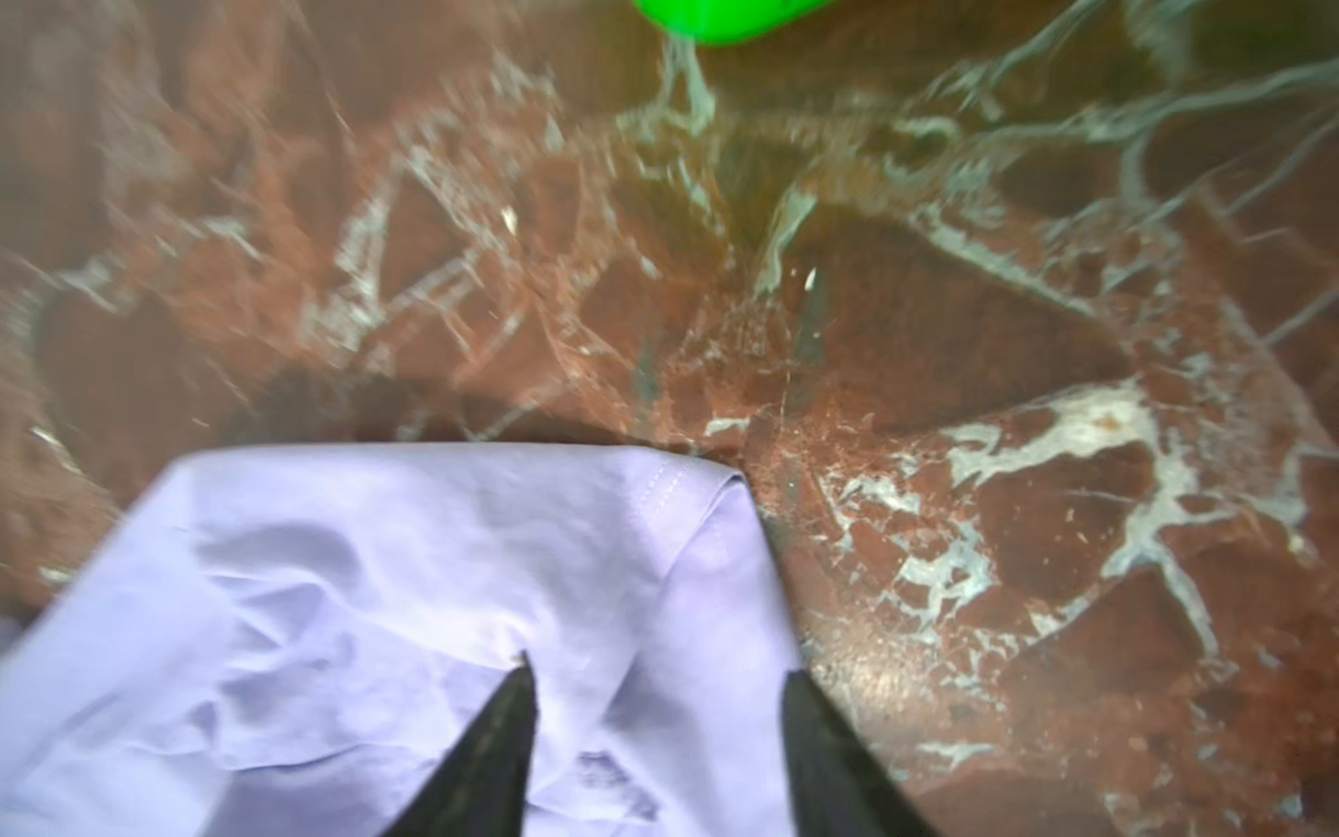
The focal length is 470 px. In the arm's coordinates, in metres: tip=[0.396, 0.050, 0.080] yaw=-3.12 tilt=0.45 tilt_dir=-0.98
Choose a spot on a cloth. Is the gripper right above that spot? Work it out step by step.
Cloth: pixel (248, 681)
Where the gripper would land: (696, 565)
Error right in the image ≈ -0.177 m
Error up in the image ≈ -0.054 m
Image right, in the arm's axes = (cos(yaw), sin(yaw)) = (cos(-3.12), sin(-3.12)) = (-1.000, -0.022)
Image up, in the arm's axes = (-sin(yaw), cos(yaw)) = (0.022, -1.000)
Move = error right * image right + error up * image up = -0.177 * (-1.000, -0.022) + (-0.054) * (0.022, -1.000) = (0.176, 0.058) m
Goal = tip + move = (0.396, 0.050) + (0.176, 0.058) = (0.572, 0.108) m
Distance to move = sqrt(0.176^2 + 0.058^2) = 0.185 m
Lined up (within 0.02 m)? 0.185 >= 0.02, so no
